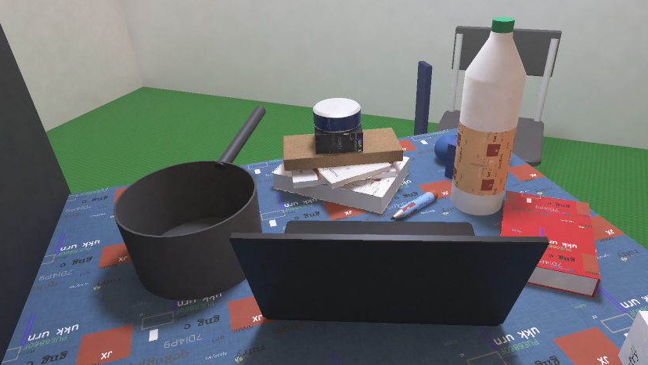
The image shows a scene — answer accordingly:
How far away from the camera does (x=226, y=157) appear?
73.7 centimetres

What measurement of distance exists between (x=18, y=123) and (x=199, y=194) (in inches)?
12.02

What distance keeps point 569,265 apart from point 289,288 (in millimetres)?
380

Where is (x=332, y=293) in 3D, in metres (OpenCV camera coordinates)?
(0.010, 0.128, 0.517)

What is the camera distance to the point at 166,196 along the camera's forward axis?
2.417 feet

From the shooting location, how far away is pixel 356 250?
1.448 ft

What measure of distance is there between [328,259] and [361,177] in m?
0.34

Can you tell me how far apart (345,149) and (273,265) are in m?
0.36

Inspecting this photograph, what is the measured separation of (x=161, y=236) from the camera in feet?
1.85

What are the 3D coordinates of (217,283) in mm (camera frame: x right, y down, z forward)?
(-148, 140, 624)

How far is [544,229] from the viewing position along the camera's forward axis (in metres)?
0.67

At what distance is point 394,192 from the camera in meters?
0.83

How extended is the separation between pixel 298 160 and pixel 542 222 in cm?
40.8

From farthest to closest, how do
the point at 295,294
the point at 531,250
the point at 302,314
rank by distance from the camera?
1. the point at 302,314
2. the point at 295,294
3. the point at 531,250

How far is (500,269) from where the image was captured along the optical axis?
45.3 cm

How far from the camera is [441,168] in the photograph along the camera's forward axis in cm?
90.0

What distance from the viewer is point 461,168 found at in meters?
0.74

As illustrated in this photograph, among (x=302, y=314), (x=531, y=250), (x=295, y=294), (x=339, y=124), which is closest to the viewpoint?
(x=531, y=250)

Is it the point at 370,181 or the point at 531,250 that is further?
the point at 370,181

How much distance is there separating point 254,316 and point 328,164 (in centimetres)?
31.0

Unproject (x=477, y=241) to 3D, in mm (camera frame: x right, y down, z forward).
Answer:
(143, 55, 417)
